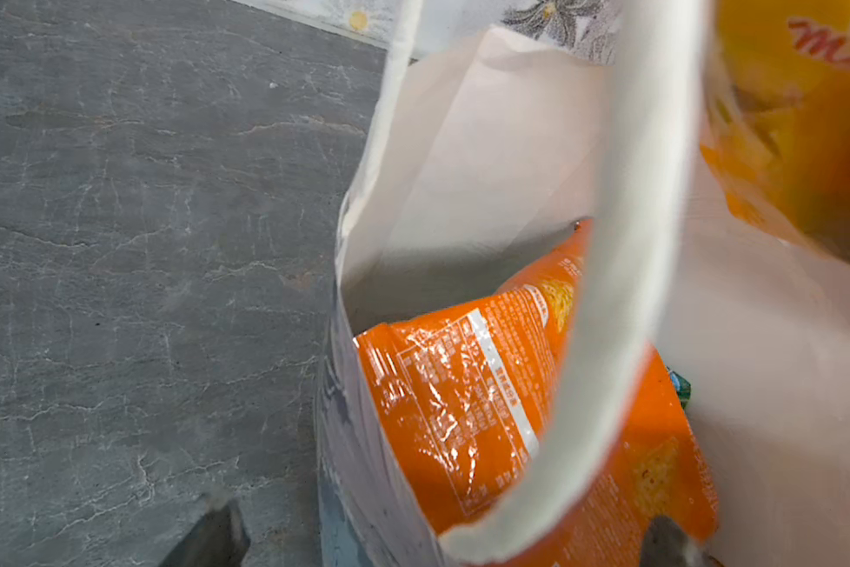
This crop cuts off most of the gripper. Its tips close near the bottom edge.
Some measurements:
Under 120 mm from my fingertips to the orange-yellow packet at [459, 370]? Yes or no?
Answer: yes
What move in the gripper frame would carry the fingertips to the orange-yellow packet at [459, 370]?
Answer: 8 mm to the right, 27 mm down, 69 mm forward
